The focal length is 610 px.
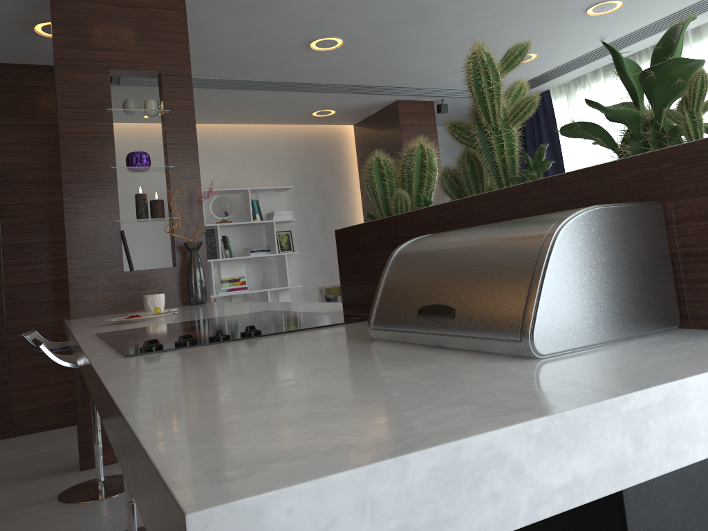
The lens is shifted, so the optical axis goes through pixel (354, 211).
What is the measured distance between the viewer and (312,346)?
0.88 m

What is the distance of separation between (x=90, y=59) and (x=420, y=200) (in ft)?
8.78

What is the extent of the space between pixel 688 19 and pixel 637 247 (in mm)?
346

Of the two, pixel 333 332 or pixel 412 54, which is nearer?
pixel 333 332

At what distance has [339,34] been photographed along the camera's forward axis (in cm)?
442

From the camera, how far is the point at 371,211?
6.99 metres

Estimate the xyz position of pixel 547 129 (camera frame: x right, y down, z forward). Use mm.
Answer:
(2132, -898, 6739)

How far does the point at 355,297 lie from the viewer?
142 cm

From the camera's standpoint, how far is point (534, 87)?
21.1 feet

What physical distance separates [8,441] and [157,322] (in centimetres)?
276

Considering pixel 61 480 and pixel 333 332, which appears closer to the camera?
pixel 333 332

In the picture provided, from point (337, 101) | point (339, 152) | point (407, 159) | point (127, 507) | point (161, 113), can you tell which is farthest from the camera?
point (339, 152)

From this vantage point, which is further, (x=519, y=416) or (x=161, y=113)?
(x=161, y=113)

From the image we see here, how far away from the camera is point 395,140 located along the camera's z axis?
643cm

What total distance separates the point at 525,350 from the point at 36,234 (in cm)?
434

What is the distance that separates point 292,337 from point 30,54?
4002 millimetres

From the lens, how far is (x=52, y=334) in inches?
165

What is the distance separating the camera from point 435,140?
256 inches

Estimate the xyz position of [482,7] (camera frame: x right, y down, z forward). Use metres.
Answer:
(0.89, -1.40, 4.22)

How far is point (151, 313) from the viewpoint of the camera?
2.43m

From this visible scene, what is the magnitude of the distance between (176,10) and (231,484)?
12.0 feet

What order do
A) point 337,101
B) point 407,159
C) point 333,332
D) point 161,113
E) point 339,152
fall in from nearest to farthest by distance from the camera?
point 333,332 → point 407,159 → point 161,113 → point 337,101 → point 339,152

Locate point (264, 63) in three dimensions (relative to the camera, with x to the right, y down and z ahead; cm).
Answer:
(-71, -117, 487)
